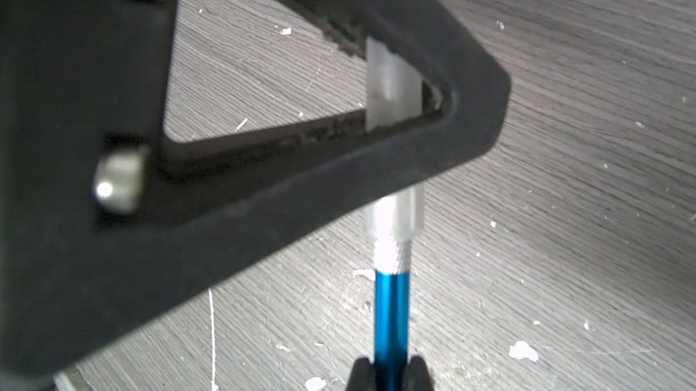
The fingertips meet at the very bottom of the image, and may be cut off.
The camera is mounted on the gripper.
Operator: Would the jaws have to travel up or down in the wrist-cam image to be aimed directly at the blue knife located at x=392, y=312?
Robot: Up
